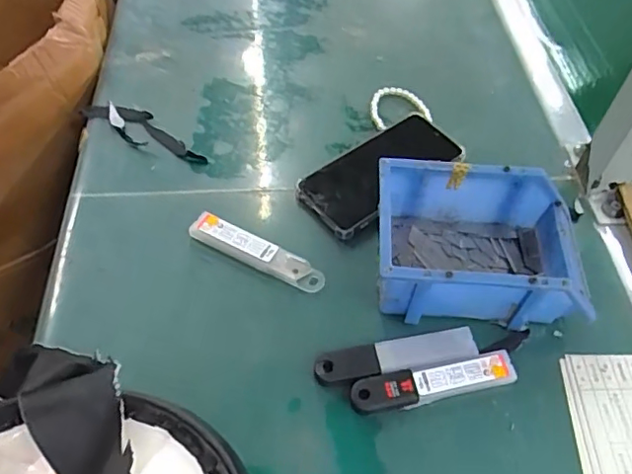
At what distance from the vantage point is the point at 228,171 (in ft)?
1.795

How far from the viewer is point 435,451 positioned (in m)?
0.393

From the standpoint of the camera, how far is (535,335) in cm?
45.1

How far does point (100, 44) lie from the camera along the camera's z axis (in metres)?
0.643

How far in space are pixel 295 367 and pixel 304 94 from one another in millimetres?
318

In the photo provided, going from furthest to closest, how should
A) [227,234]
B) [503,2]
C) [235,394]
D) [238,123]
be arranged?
[503,2]
[238,123]
[227,234]
[235,394]

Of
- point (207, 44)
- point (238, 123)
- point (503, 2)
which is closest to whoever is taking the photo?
point (238, 123)

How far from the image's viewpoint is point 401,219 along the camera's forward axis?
1.644 feet

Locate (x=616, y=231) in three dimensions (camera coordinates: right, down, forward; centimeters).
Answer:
(28.9, -0.5, 51.2)

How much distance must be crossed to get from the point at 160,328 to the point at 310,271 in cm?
13.5

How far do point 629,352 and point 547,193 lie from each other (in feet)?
0.487

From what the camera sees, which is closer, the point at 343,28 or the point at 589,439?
the point at 589,439

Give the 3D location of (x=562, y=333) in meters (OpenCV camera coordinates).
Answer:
(0.206, 0.081, 0.449)

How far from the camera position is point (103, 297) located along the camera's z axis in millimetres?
493

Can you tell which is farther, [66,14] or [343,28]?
[343,28]

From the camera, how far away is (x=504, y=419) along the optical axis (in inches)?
16.11

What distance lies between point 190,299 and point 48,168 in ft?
0.869

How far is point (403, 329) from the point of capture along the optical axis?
445mm

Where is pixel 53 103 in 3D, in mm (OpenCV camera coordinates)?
(-273, -140, 599)

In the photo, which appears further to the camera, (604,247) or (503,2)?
(503,2)

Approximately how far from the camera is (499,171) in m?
0.453

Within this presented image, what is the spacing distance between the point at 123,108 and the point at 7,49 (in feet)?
2.145

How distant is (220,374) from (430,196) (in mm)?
231
